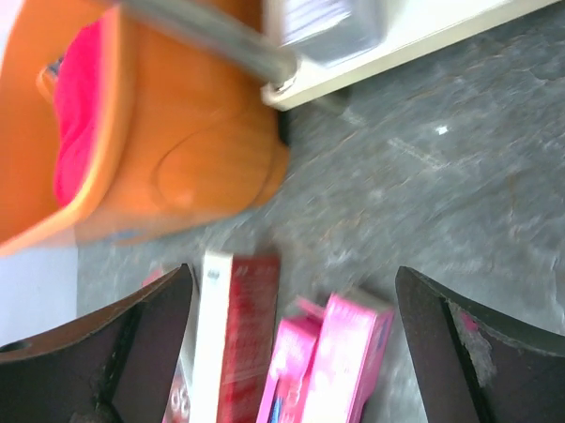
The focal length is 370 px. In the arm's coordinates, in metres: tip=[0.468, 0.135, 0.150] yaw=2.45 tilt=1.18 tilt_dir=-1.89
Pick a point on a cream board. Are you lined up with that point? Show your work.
Cream board: pixel (426, 25)
Spot straight below the gripper: (426, 282)
Error right in the image ≈ 0.039 m
Error up in the image ≈ 0.133 m
Image right, in the arm's axes = (cos(yaw), sin(yaw)) = (cos(2.45), sin(2.45)) = (-0.770, 0.638)
Image up, in the arm's axes = (-sin(yaw), cos(yaw)) = (-0.638, -0.770)
Move = error right × image right + error up × image up = 0.039 × (-0.770, 0.638) + 0.133 × (-0.638, -0.770) = (-0.115, -0.078) m
Target = tip + move = (0.468, 0.135) + (-0.115, -0.078) = (0.353, 0.057) m
Length of the move = √((-0.115)² + (-0.078)²) = 0.139 m
Lined up (within 0.02 m)? 0.139 ≥ 0.02, so no
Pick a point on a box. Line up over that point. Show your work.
Box: pixel (358, 323)
Spot straight below the gripper: (426, 282)
Error right in the image ≈ -0.034 m
Error up in the image ≈ -0.026 m
Image right, in the arm's axes = (cos(yaw), sin(yaw)) = (cos(2.45), sin(2.45)) = (-0.770, 0.638)
Image up, in the arm's axes = (-sin(yaw), cos(yaw)) = (-0.638, -0.770)
Move = error right × image right + error up × image up = -0.034 × (-0.770, 0.638) + (-0.026) × (-0.638, -0.770) = (0.043, -0.002) m
Target = tip + move = (0.468, 0.135) + (0.043, -0.002) = (0.511, 0.133) m
Length of the move = √(0.043² + (-0.002)²) = 0.043 m
Lined up before moving (within 0.02 m)? 0.043 ≥ 0.02, so no
